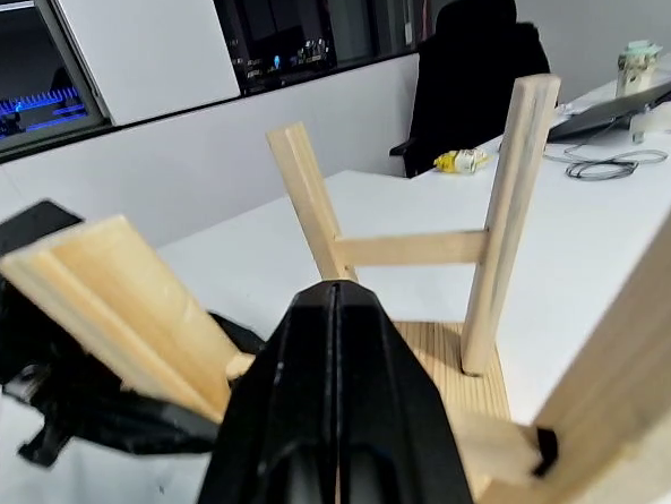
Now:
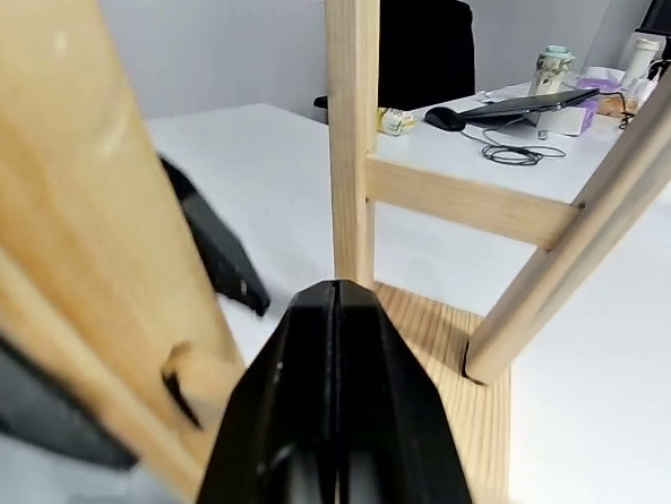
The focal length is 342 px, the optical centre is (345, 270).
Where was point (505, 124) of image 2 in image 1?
[590, 136]
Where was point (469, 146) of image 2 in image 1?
[552, 168]
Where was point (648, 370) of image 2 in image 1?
out of view
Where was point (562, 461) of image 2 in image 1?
out of view
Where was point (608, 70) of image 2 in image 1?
out of view
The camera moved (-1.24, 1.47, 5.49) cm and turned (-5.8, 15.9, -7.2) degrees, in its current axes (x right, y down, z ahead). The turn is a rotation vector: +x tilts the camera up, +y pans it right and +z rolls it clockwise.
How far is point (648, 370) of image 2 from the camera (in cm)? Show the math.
Same point in image 1: out of view, so can't triangulate
Depth by eye ≈ 25.9 cm
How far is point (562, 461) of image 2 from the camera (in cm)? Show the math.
Same point in image 1: out of view, so can't triangulate
Depth by eye ≈ 20.3 cm
